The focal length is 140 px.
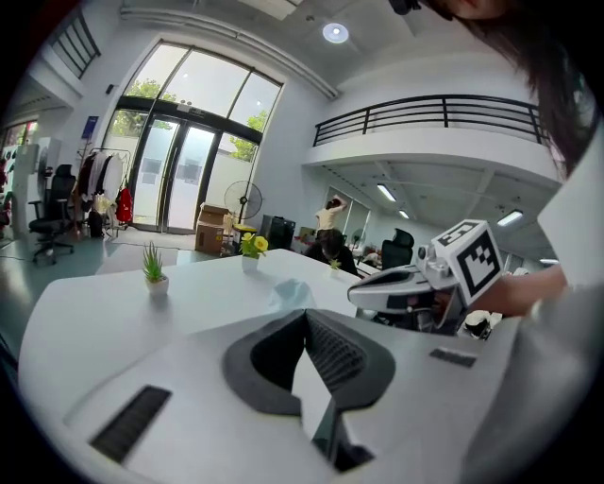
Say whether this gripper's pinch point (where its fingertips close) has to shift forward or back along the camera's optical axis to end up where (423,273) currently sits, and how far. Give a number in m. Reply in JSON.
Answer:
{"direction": "forward", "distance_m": 0.036}

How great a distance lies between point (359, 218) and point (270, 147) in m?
4.282

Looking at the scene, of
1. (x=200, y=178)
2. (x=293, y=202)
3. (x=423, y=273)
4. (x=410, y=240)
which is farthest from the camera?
(x=293, y=202)

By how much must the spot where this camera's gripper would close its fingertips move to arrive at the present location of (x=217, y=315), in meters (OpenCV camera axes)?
(-0.213, 0.129, 0.178)

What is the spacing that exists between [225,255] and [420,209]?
628.3 cm

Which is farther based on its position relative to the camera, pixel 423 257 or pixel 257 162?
pixel 257 162

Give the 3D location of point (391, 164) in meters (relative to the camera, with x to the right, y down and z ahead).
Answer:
(1.912, -1.637, 2.569)

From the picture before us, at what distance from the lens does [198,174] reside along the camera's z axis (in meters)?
2.482

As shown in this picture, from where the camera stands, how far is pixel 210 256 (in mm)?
2183

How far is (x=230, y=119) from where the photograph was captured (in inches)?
94.14

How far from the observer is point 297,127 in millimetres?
3082

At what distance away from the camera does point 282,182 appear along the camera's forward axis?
3.360 meters

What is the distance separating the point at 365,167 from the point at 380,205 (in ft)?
9.803

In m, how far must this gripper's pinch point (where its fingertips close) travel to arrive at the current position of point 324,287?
0.513

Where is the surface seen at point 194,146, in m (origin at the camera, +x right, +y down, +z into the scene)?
(-2.269, -1.970, 2.233)

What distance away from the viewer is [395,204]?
496.8 cm

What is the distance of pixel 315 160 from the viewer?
3.237 metres

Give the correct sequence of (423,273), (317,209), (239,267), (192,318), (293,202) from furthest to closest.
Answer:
(317,209) → (293,202) → (239,267) → (192,318) → (423,273)

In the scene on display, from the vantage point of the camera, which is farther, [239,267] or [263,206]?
[263,206]

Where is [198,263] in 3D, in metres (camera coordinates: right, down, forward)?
(-0.413, 0.094, 0.486)

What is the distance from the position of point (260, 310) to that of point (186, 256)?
2.311 meters

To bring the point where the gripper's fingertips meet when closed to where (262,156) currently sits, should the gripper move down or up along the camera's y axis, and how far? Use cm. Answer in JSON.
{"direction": "up", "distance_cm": 194.6}

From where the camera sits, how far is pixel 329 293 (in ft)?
1.806

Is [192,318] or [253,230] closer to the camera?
[192,318]

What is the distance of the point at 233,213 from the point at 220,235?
2.251 ft

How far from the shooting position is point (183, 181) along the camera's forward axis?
7.659 ft

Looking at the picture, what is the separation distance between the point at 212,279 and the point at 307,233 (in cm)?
379.4
